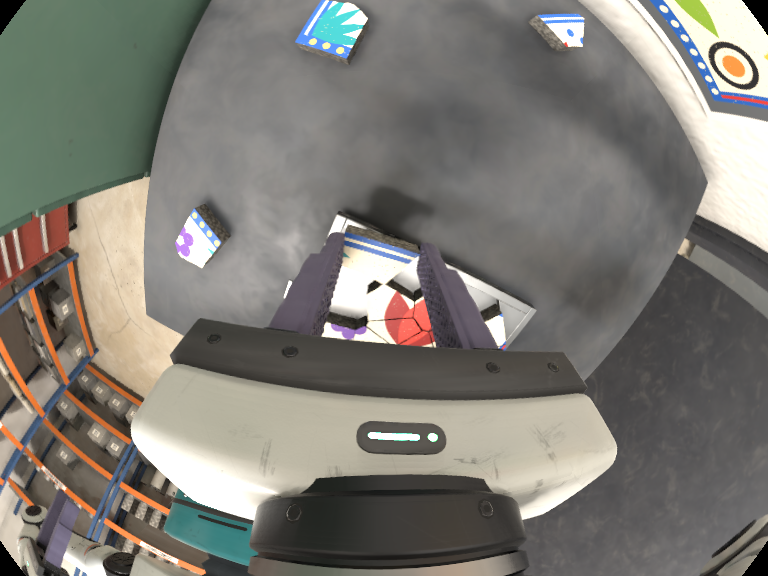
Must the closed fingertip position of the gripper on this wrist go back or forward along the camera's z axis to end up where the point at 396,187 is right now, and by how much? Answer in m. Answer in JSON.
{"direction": "forward", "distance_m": 0.031}

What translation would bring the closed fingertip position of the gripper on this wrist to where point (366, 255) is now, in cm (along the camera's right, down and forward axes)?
(-1.1, 0.3, -0.4)

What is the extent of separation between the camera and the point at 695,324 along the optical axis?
0.318 metres

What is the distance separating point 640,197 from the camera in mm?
228

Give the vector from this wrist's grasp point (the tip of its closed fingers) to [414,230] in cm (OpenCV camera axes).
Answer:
(3.1, -2.7, 5.0)

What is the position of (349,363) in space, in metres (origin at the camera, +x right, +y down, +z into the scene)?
(-0.009, 0.020, 0.071)

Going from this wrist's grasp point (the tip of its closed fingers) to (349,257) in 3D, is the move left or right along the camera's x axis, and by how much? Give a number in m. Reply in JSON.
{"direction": "left", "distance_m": 0.024}

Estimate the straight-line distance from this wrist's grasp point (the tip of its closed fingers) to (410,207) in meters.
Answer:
0.067

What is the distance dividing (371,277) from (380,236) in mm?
32

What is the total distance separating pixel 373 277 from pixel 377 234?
0.033 metres

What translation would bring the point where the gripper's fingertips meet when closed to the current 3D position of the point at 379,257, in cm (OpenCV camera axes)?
(-0.2, 0.4, -0.3)

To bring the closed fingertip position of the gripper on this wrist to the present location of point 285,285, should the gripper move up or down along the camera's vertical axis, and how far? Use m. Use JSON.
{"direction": "down", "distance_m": 0.024}

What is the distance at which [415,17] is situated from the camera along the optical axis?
15.9 cm

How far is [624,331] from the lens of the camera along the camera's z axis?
32.8 centimetres

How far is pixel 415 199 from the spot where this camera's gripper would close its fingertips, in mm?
72

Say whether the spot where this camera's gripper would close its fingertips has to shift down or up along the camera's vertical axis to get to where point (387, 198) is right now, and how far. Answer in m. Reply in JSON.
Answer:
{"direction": "up", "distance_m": 0.054}

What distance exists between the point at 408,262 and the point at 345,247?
0.158 feet

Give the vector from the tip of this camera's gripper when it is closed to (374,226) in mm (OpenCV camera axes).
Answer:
(-7, -30, 45)

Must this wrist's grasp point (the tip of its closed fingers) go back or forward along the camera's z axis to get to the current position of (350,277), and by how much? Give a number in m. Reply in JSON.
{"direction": "forward", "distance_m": 0.068}

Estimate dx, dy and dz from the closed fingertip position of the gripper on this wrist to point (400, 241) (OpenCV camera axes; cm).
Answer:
(1.5, -0.9, 0.8)
